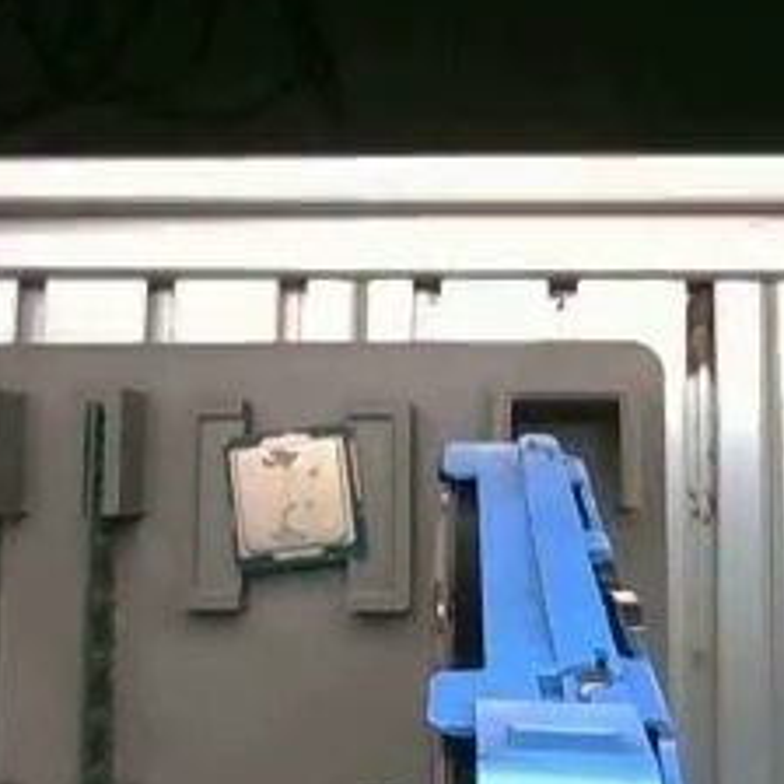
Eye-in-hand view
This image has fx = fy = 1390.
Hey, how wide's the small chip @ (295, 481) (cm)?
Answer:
The small chip @ (295, 481): about 3.6 centimetres.
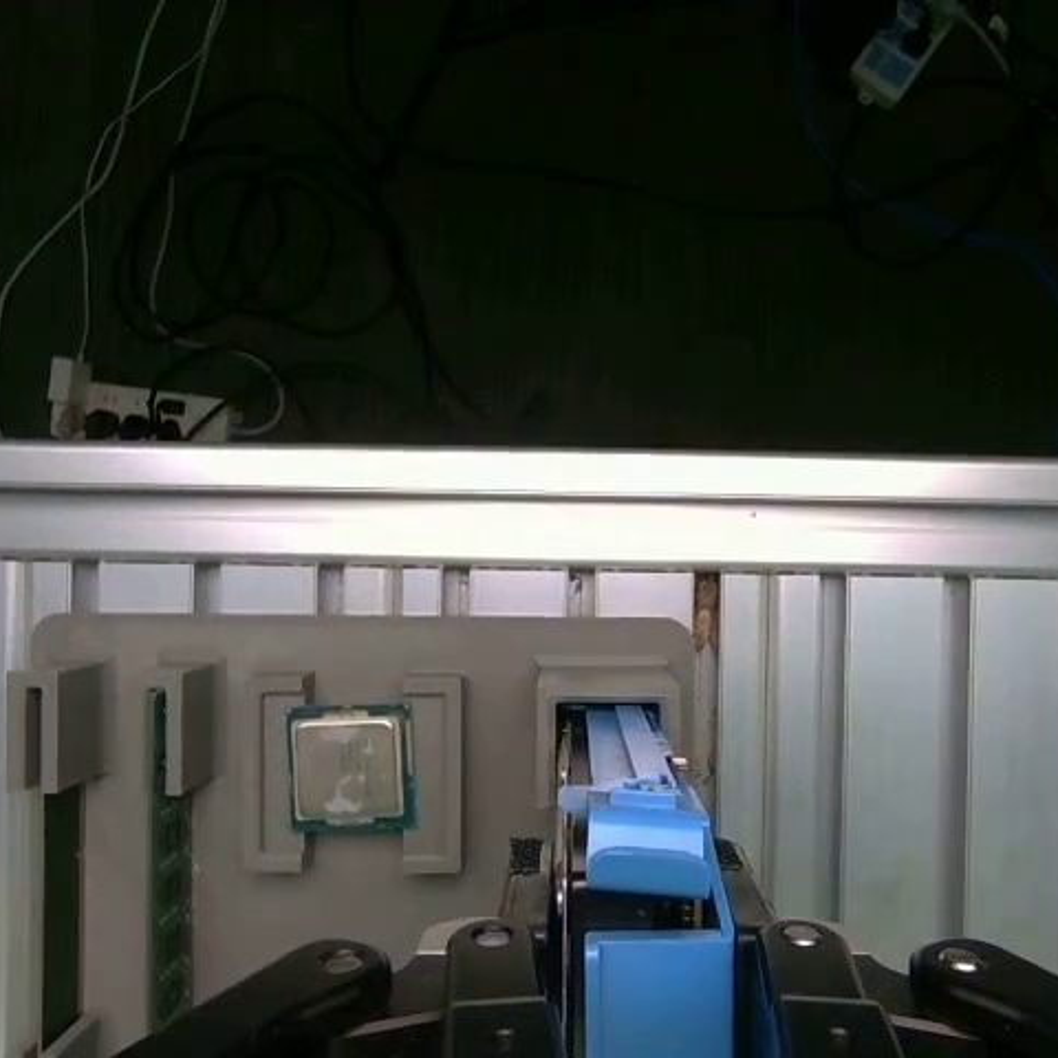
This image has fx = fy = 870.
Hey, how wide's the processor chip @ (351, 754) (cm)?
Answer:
The processor chip @ (351, 754): about 3.5 centimetres.
